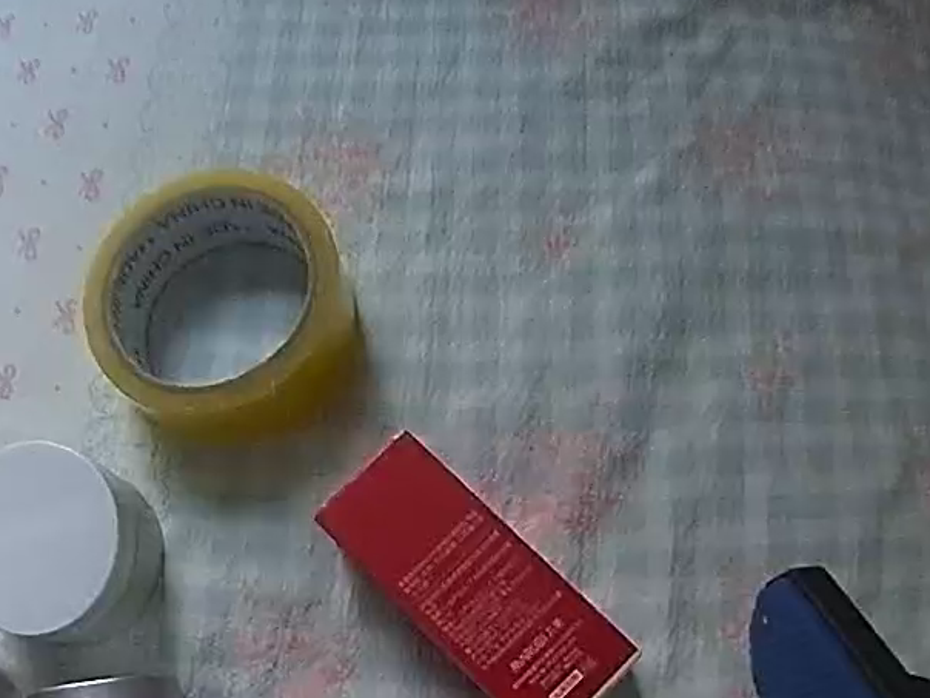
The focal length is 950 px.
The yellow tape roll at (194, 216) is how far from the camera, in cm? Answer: About 35.5 centimetres from the camera.
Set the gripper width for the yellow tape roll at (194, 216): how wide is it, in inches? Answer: I'd put it at 3.6 inches.
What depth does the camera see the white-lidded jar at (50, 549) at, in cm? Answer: The camera is 29.4 centimetres from the white-lidded jar at (50, 549).
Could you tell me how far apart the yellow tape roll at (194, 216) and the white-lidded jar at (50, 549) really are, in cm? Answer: Just about 13.6 centimetres.
